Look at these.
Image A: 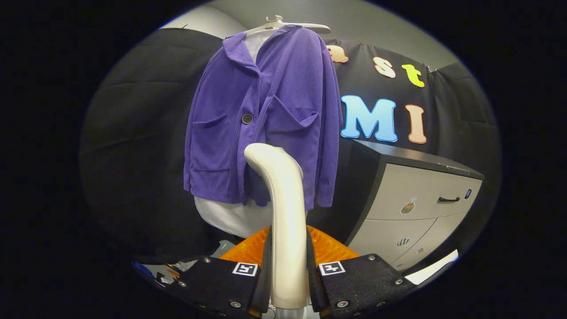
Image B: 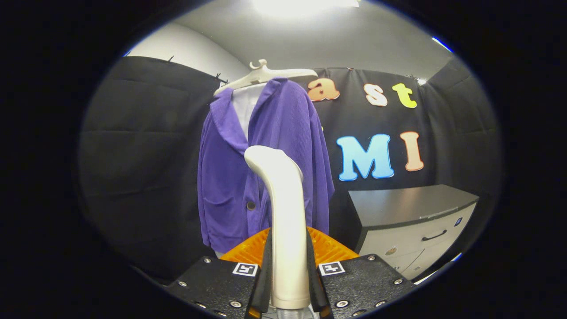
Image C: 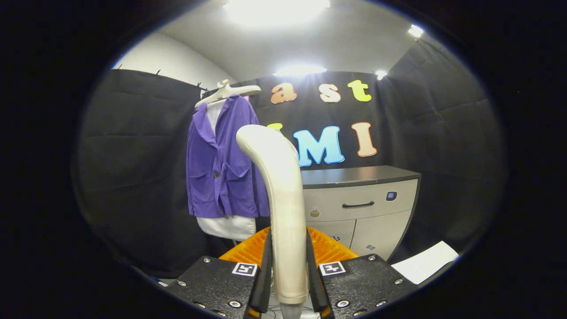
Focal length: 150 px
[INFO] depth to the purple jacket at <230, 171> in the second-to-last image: 35.6 cm
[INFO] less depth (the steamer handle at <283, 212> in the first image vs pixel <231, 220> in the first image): the steamer handle at <283, 212> in the first image
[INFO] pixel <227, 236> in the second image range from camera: 34.3 cm
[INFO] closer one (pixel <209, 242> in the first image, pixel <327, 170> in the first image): pixel <327, 170> in the first image
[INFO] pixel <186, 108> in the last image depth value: 105.9 cm
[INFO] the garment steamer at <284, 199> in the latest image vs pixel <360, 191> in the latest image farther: pixel <360, 191> in the latest image
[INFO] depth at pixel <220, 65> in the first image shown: 26.3 cm
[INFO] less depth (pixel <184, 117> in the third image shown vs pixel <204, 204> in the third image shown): pixel <204, 204> in the third image shown
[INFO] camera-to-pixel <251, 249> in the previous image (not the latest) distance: 9.2 cm
